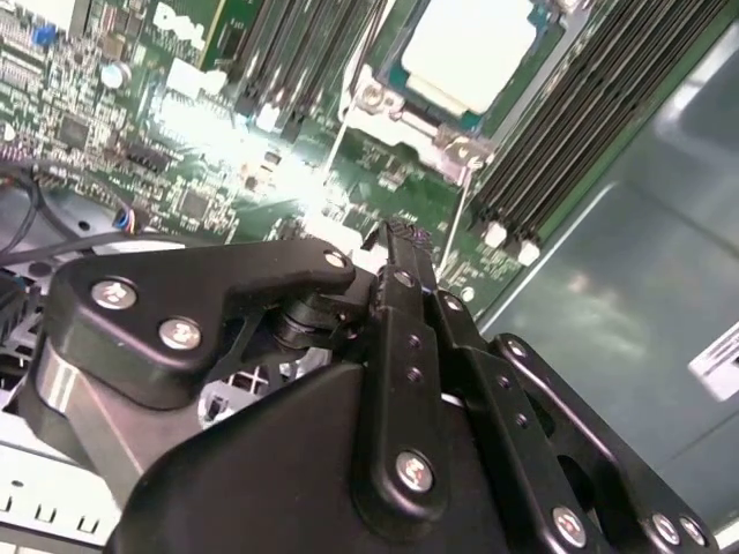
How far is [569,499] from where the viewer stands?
2.81 inches

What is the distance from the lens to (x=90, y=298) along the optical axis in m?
0.07

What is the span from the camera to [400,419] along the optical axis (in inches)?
2.77

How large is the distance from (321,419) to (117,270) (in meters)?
0.04

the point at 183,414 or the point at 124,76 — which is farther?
the point at 124,76

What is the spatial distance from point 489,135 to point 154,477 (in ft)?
0.63

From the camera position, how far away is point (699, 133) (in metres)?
0.18

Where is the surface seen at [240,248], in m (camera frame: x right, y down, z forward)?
(-0.027, -0.006, 0.098)

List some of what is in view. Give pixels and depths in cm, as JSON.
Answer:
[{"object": "cpu", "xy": [468, 52], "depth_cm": 18.1}, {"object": "grey metal cover", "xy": [398, 115], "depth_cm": 19.5}]

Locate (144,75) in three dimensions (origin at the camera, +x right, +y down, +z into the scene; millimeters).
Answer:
(-93, -83, 190)

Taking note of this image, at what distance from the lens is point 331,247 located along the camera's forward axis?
118mm

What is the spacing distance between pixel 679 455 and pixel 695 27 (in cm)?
16.8

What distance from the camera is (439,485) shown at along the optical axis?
0.06 metres

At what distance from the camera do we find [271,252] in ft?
0.34

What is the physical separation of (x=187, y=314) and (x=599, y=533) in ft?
0.24

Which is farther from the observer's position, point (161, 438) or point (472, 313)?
point (472, 313)

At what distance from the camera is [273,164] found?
211 millimetres
